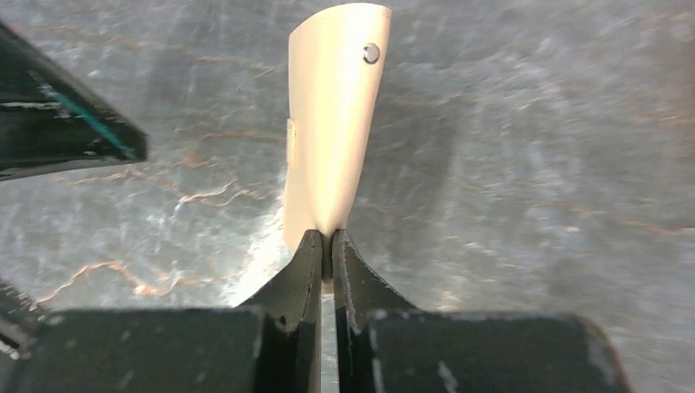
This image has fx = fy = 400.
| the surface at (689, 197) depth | 21.9 cm |
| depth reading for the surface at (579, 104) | 23.3 cm |
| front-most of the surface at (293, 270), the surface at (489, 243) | the surface at (293, 270) |
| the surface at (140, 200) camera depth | 26.1 cm |
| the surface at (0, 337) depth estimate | 26.2 cm |
